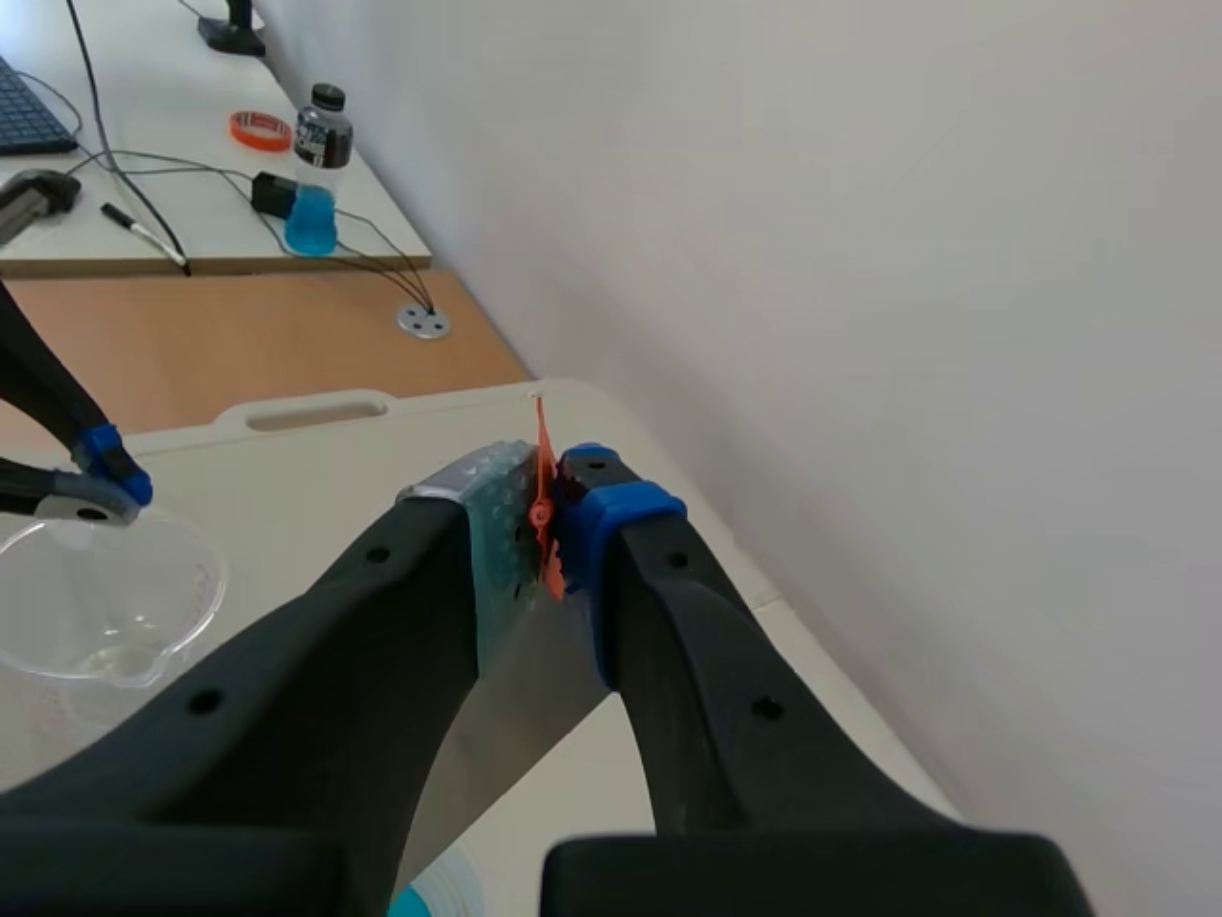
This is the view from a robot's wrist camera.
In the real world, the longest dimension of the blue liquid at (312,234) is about 91 millimeters.
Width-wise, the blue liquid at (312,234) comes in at 63 millimeters.
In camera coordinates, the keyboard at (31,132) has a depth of 959 millimeters.
